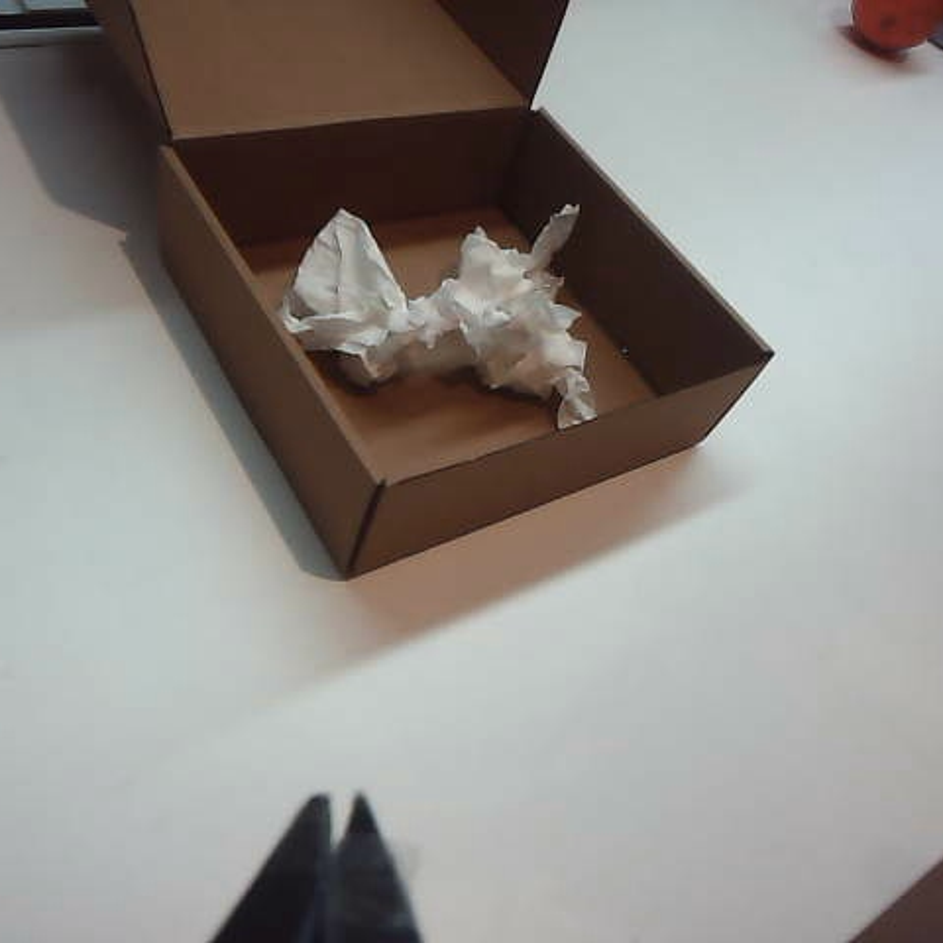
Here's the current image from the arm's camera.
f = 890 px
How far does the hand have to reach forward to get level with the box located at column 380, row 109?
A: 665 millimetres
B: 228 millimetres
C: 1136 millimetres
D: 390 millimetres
D
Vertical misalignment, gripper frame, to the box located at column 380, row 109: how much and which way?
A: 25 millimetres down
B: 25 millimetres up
B
